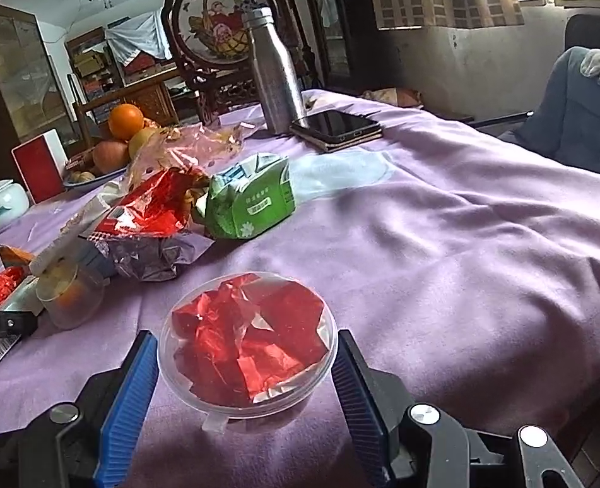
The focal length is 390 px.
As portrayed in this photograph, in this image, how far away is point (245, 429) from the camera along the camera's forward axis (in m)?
0.141

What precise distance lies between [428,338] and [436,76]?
164.8cm

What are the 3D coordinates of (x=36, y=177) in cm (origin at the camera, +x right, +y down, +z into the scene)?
(-57.0, -14.8, 69.7)

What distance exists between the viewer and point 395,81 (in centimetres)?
183.8

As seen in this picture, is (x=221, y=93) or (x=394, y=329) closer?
(x=394, y=329)

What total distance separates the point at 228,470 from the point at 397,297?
0.115 m

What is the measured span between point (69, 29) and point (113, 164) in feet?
16.764

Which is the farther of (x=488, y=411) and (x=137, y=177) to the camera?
(x=137, y=177)

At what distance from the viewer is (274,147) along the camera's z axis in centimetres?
53.9

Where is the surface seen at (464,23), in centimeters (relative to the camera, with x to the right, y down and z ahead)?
(54.2, -68.3, 100.7)

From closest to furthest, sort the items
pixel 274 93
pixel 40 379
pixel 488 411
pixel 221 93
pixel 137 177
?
pixel 488 411, pixel 40 379, pixel 137 177, pixel 274 93, pixel 221 93

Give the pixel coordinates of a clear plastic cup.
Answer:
[194,391]

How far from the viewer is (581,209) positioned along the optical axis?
201mm

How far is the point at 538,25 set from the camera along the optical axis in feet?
2.810

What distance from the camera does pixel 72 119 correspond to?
3.239 meters

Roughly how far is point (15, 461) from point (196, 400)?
0.207ft

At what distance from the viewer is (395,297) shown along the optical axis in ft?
0.630

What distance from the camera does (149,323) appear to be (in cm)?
23.3

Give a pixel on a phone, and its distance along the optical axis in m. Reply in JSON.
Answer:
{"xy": [336, 126], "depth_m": 0.508}

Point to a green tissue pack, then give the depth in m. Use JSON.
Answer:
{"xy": [250, 203], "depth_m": 0.284}
